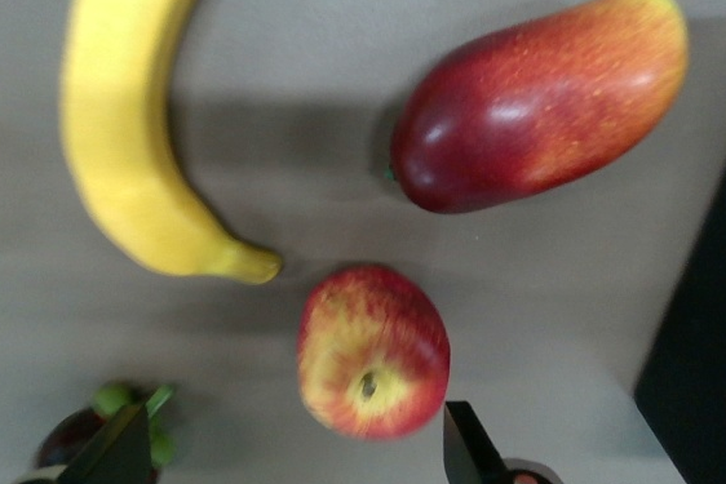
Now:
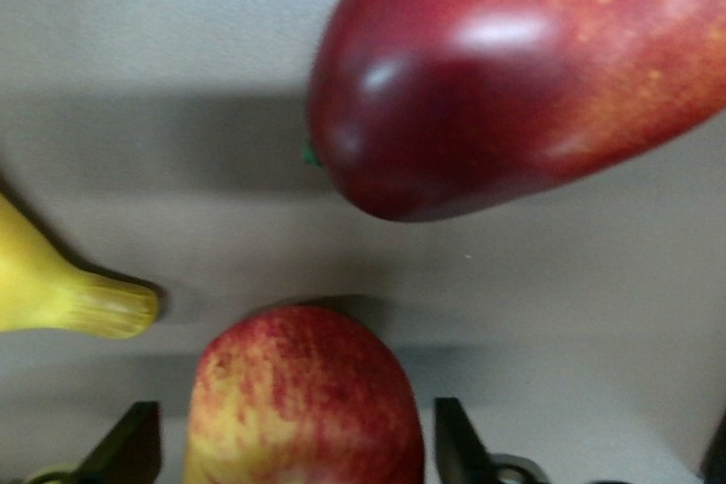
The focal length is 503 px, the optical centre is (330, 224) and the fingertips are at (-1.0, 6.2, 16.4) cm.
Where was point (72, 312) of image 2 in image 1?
[232, 266]
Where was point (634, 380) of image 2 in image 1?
[587, 324]
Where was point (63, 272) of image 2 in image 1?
[229, 241]
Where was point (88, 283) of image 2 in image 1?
[241, 248]
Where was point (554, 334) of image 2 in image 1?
[532, 291]
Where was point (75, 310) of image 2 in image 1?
[234, 264]
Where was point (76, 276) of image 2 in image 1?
[235, 244]
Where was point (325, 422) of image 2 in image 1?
[396, 325]
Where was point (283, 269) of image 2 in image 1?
[356, 242]
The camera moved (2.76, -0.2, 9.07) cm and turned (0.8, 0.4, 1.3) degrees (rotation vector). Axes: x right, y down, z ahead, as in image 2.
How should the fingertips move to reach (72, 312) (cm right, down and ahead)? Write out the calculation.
Match in image 1: (232, 266)
Lens distortion: small
With the camera's turn undone = (232, 266) rotated by (-0.8, -0.4, -1.3) degrees = (229, 275)
Parallax in x = 229 − 72 = 157 px
Pixels from centre = 229 − 330 = -101 px
Depth = (focal length × move right − pixels from centre × move ahead) ÷ parallax = (503 × 2.76 − (-101) × 9.07) ÷ 157 = (1388.28 − (-916.07)) ÷ 157 = 2304.35 ÷ 157 = 14.7 cm
Right of the camera = (x − centre x) × depth ÷ focal length = (72 − 330) × 14.7 ÷ 503 = -7.5 cm
Down from the camera = (y − centre y) × depth ÷ focal length = (312 − 224) × 14.7 ÷ 503 = 2.6 cm
Offset = (right, down, depth) − fingertips = (-7.5, 2.6, 14.7) − (-1.0, 6.2, 16.4) = (-6.5, -3.6, -1.7) cm
Between the fingers? no
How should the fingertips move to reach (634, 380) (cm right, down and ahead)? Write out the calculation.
Match in image 1: (587, 324)
Lens distortion: small
With the camera's turn undone = (587, 324) rotated by (-0.8, -0.4, -1.3) degrees = (586, 325)
Parallax in y = 325 − 380 = -55 px
Pixels from centre = 325 − 224 = 101 px
Depth = (focal length × move down − pixels from centre × move ahead) ÷ parallax = (503 × (-0.2) − 101 × 9.07) ÷ (-55) = (-100.6 − 916.07) ÷ (-55) = -1016.67 ÷ (-55) = 18.5 cm
Right of the camera = (x − centre x) × depth ÷ focal length = (634 − 330) × 18.5 ÷ 503 = 11.2 cm
Down from the camera = (y − centre y) × depth ÷ focal length = (380 − 224) × 18.5 ÷ 503 = 5.7 cm
Offset = (right, down, depth) − fingertips = (11.2, 5.7, 18.5) − (-1.0, 6.2, 16.4) = (12.2, -0.5, 2.1) cm
Between the fingers? no
